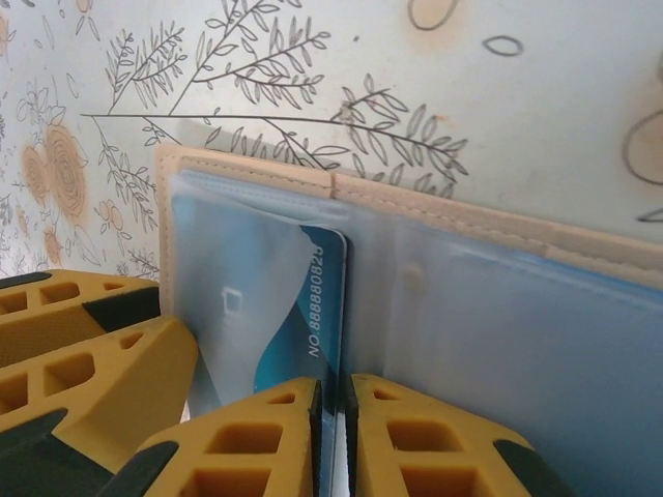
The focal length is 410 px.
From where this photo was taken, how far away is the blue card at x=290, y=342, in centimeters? 9.9
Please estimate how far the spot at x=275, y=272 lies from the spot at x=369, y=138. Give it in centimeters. 3.8
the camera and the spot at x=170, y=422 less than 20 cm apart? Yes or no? yes
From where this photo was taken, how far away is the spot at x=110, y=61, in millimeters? 138
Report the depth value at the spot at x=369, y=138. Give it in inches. 3.2
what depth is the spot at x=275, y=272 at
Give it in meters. 0.097
